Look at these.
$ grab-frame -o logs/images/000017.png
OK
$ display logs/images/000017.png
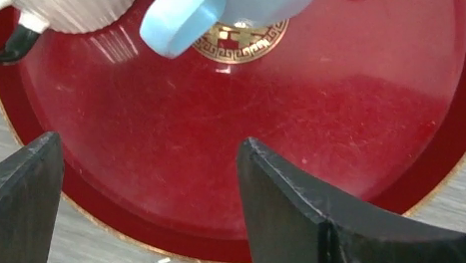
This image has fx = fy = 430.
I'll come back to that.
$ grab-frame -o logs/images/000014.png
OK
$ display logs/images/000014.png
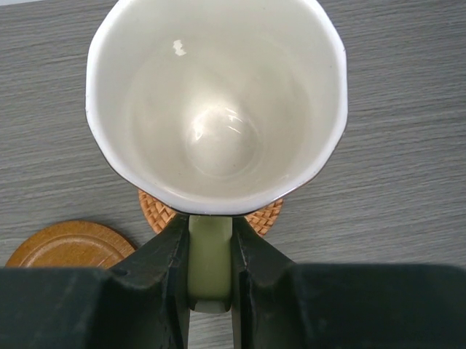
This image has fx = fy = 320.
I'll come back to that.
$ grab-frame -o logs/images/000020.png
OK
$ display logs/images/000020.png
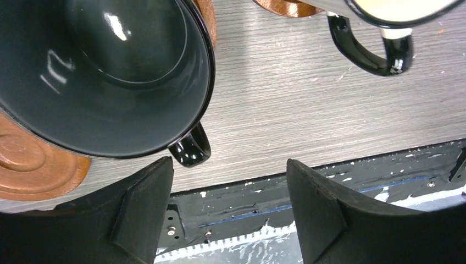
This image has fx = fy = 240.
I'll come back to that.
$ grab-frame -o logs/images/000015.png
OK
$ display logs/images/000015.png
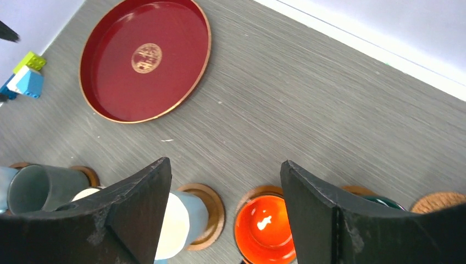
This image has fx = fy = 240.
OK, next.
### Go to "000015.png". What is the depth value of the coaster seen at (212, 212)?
0.394 m

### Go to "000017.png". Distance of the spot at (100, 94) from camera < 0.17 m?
nope

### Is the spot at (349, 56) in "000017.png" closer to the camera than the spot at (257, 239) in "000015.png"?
yep

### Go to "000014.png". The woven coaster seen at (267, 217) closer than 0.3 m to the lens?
yep

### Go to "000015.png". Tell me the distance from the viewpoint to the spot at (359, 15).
0.387 m

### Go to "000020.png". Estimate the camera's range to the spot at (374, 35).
0.214 m

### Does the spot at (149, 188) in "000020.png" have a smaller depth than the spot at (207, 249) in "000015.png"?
yep

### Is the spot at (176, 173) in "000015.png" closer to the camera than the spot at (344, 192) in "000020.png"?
nope

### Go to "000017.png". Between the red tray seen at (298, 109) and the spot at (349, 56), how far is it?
0.046 m

